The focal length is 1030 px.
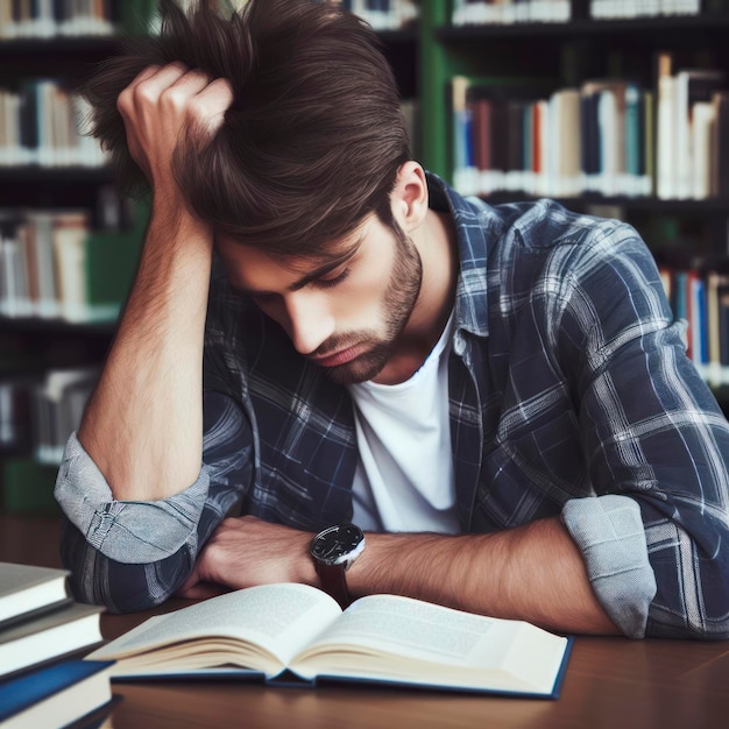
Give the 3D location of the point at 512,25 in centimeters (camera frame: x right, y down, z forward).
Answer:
(35, -79, 241)

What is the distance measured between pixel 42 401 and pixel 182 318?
2032 millimetres

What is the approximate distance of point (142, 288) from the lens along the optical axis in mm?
1280

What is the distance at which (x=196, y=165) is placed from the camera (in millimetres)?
1170

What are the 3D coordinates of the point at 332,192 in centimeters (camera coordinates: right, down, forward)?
(-4, -19, 116)

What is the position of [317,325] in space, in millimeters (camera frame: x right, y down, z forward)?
(-55, -46, 1207)

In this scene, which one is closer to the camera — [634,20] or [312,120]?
[312,120]

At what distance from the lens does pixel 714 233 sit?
2.52 m

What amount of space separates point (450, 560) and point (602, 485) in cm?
20

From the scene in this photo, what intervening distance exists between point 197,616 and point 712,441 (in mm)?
537

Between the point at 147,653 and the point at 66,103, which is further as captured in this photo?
the point at 66,103

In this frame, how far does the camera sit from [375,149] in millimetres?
1206

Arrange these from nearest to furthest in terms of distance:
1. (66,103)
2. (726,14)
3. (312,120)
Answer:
(312,120), (726,14), (66,103)

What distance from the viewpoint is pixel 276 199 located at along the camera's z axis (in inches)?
44.5

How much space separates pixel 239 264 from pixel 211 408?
0.83 ft

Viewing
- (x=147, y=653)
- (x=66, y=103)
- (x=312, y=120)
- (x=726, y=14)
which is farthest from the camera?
(x=66, y=103)

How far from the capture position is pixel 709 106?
2.23m

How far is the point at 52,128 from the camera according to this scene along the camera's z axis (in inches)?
122

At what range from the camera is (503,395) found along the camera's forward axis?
1.28 meters

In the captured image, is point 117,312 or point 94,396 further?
point 117,312

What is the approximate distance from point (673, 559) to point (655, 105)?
1.54 meters

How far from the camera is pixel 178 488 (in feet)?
3.92

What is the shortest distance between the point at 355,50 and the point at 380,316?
319 millimetres
